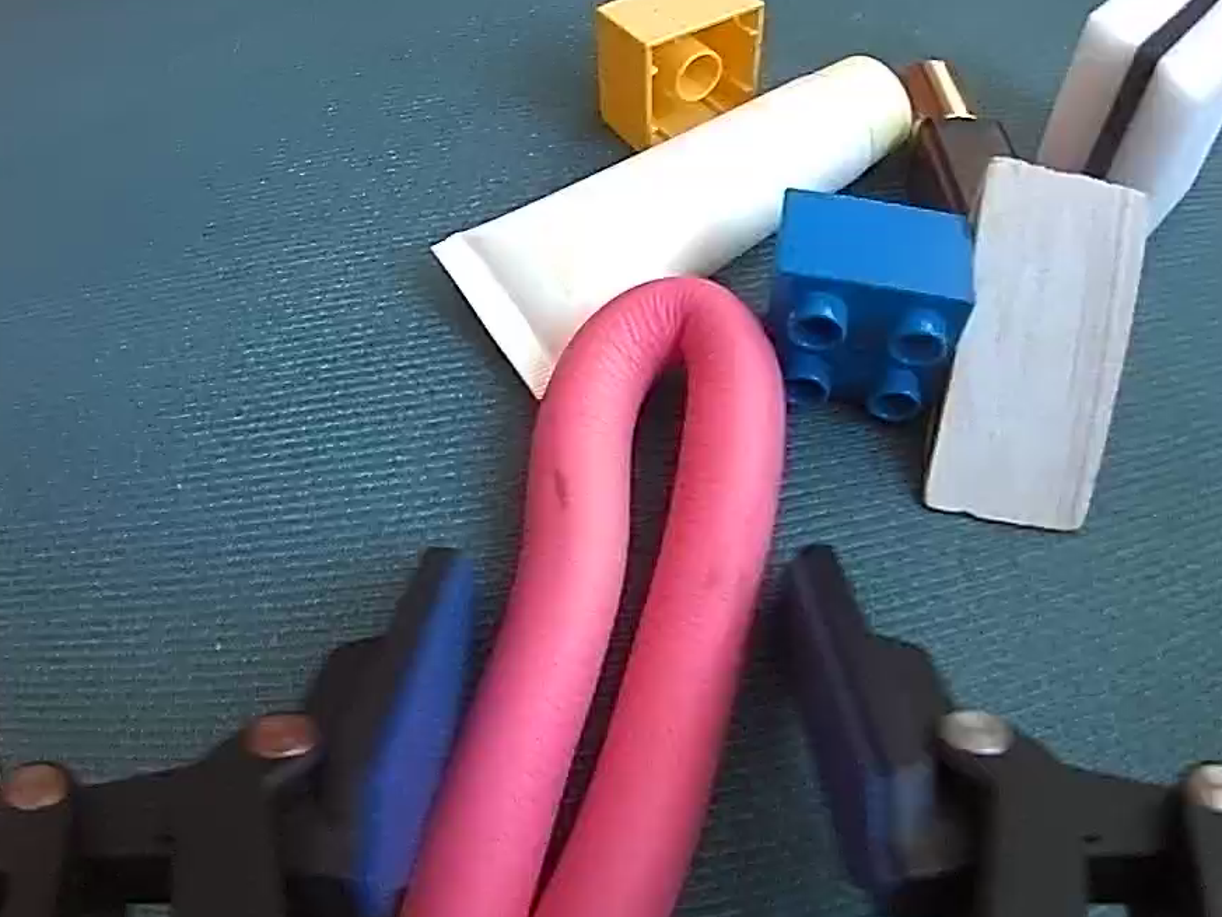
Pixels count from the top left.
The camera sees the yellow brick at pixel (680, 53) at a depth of 7 inches.
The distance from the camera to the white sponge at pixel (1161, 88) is 5 inches.
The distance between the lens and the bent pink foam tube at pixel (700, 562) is 4 inches.
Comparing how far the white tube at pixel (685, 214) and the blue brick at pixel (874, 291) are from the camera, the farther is the white tube.
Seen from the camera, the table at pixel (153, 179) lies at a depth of 8 inches.
